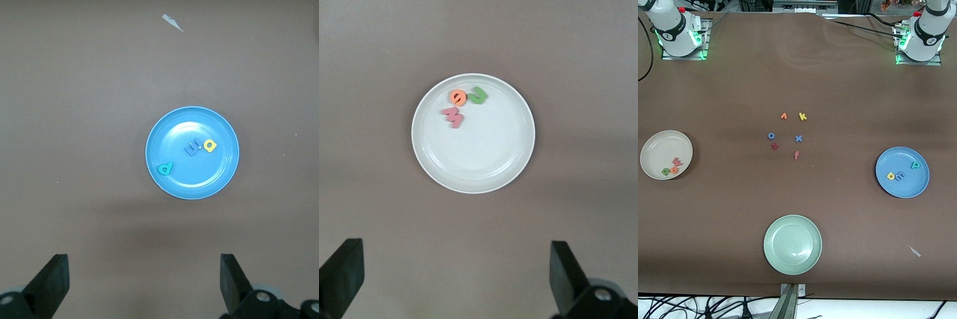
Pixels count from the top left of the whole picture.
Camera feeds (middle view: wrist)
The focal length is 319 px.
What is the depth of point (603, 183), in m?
0.552
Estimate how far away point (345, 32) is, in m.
0.502
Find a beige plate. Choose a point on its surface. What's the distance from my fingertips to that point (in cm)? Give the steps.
Where the fingertips would meet: at (459, 248), depth ≈ 16.4 cm
Beige plate: at (479, 155), depth ≈ 54.1 cm
Ahead = object depth − fingertip depth = 54.1 − 16.4 = 37.7 cm
Right of the fingertips ≈ 0.8 cm
Down from the fingertips ≈ -1.9 cm
Total distance = √(ahead² + right² + down²) = √(37.7² + 0.8² + (-1.9)²) = 37.8 cm
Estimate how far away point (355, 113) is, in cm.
53.1
